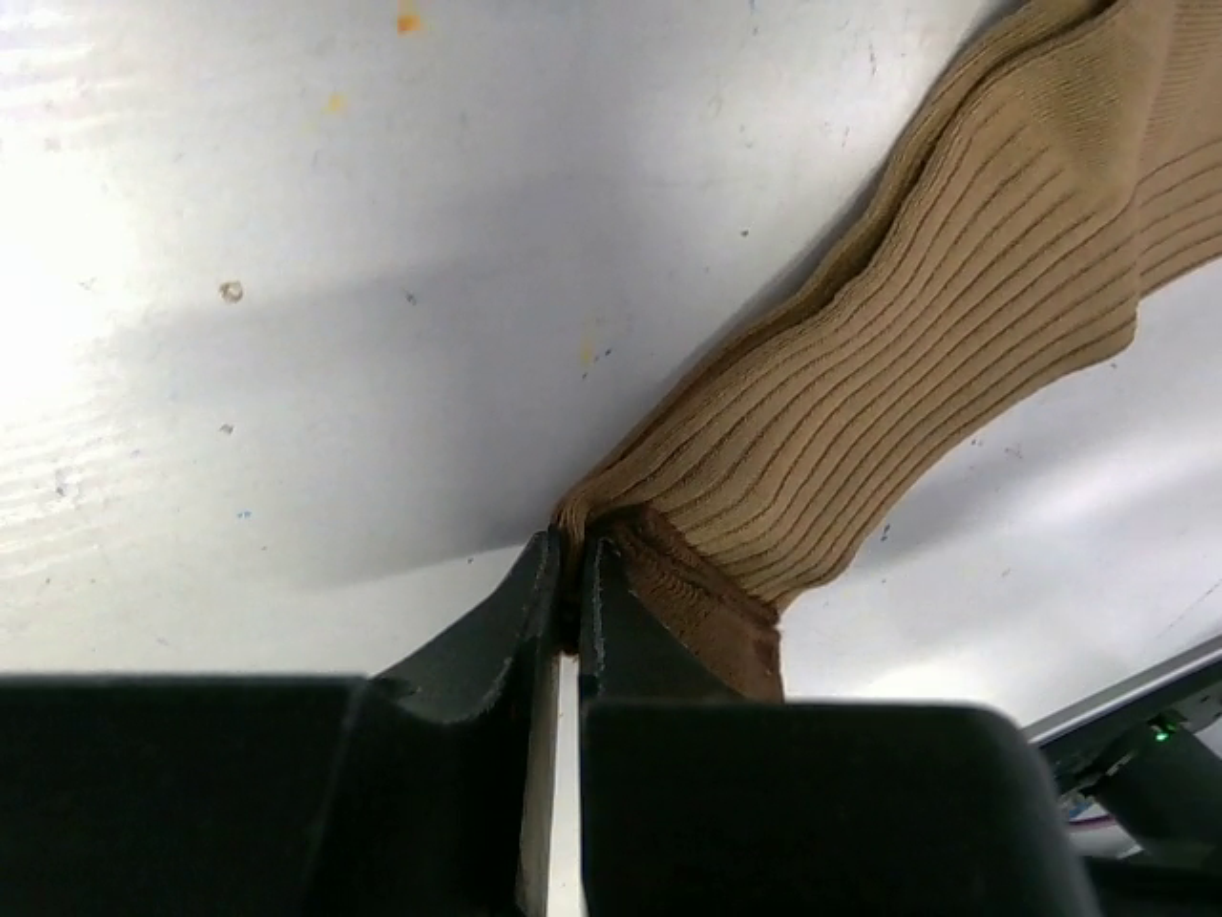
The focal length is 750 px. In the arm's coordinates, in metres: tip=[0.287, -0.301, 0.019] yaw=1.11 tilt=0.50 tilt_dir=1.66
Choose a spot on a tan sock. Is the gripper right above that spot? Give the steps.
Tan sock: at (1051, 190)
Going straight down, the gripper lands at: (562, 526)
Gap right in the picture ≈ 0.102 m
Gap up in the picture ≈ 0.060 m
Picture right, in the arm's axes = (cos(yaw), sin(yaw)) = (cos(1.11), sin(1.11)) = (0.445, 0.896)
Picture up, in the arm's axes = (-sin(yaw), cos(yaw)) = (-0.896, 0.445)
Move = gap right × picture right + gap up × picture up = 0.102 × (0.445, 0.896) + 0.060 × (-0.896, 0.445) = (-0.008, 0.118) m
Goal = tip + move = (0.287, -0.301) + (-0.008, 0.118) = (0.279, -0.183) m
Distance to move = √((-0.008)² + 0.118²) = 0.118 m
Lined up (within 0.02 m)? 0.118 ≥ 0.02, so no
